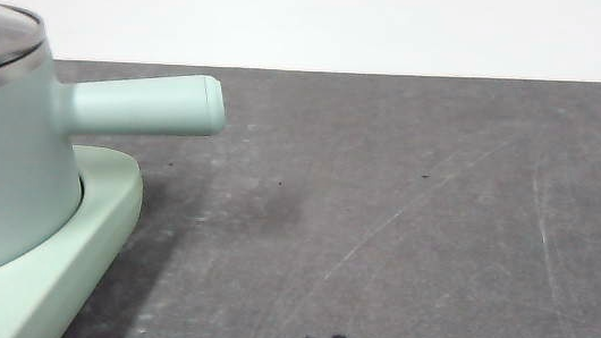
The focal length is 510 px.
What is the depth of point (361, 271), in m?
0.34
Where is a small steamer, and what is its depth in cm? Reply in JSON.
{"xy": [2, 155], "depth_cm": 22.5}
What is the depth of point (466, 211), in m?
0.40
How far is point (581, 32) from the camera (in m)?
0.64
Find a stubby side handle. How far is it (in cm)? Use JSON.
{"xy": [144, 107], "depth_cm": 26.3}
